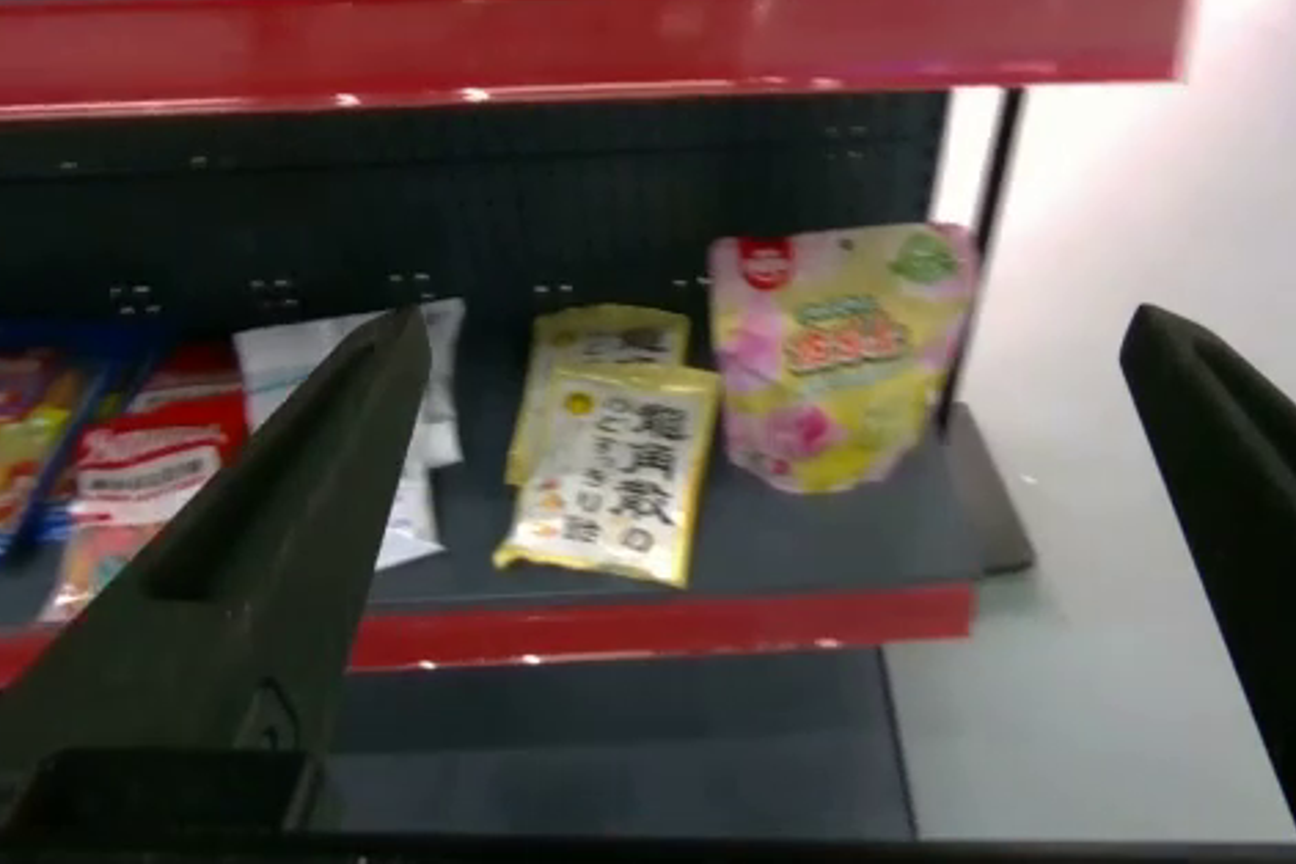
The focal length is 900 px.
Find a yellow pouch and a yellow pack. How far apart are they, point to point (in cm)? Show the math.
Yellow pouch: pixel (614, 480), depth ≈ 66.3 cm
Yellow pack: pixel (835, 301), depth ≈ 58.9 cm
Gap in the image plane ≈ 19.6 cm
Depth gap = 66.3 − 58.9 = 7.4 cm
Straight-line distance = √(gap in the image plane² + depth gap²) = √(19.6² + 7.4²) = 21.0 cm
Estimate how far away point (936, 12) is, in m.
0.327
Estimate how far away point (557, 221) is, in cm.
76.6
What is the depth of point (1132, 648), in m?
1.138
